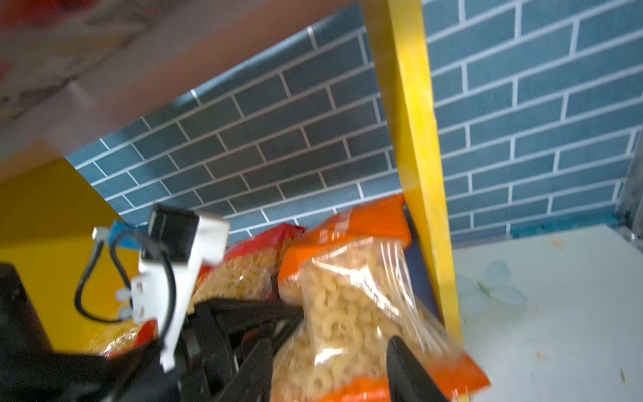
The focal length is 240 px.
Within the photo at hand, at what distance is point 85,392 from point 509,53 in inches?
19.85

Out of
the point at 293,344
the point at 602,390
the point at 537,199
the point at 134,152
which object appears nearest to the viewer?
the point at 293,344

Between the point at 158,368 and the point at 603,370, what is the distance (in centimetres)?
44.2

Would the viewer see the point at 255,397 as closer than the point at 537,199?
Yes

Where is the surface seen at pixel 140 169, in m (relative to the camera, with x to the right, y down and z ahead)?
(-0.384, -0.062, 0.518)

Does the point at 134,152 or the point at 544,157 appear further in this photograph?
the point at 134,152

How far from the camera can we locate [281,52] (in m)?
0.366

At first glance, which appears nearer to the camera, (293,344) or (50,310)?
(293,344)

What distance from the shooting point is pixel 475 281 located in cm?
39.3

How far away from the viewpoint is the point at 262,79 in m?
0.389

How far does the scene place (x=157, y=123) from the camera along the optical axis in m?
0.457

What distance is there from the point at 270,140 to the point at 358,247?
284 millimetres

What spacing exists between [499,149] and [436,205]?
33.4 cm

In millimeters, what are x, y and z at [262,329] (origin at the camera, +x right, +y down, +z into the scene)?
(-48, 99, 193)

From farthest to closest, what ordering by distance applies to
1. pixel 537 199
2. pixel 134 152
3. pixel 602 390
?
pixel 134 152
pixel 537 199
pixel 602 390

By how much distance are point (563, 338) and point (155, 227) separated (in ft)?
1.510

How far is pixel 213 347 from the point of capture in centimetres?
15.3

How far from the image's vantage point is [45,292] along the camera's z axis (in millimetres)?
330

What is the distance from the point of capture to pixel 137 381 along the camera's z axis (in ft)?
0.447

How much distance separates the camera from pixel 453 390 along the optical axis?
162mm

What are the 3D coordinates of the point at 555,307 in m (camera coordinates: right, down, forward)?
(0.327, 0.139, 0.323)

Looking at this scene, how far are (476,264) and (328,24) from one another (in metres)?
0.431

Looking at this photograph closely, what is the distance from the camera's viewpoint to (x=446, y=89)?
35.4 centimetres
